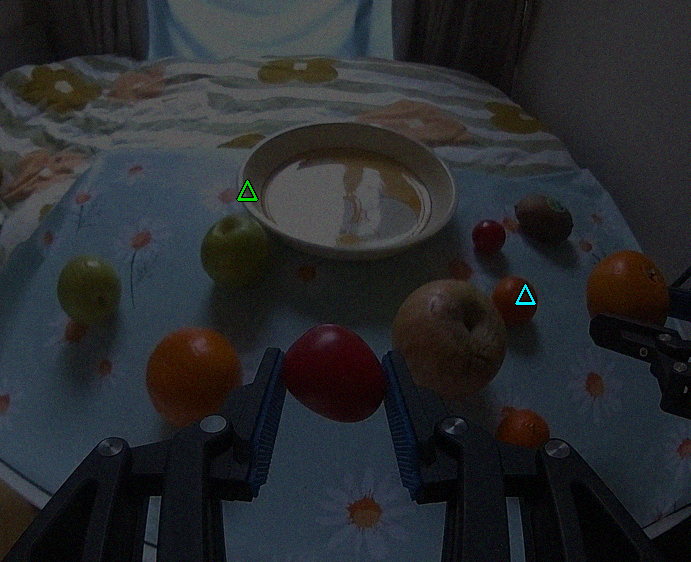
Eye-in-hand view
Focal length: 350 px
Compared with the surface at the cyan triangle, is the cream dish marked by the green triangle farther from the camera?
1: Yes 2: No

1: Yes

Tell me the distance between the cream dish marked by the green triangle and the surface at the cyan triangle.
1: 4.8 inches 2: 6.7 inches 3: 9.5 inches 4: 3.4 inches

3: 9.5 inches

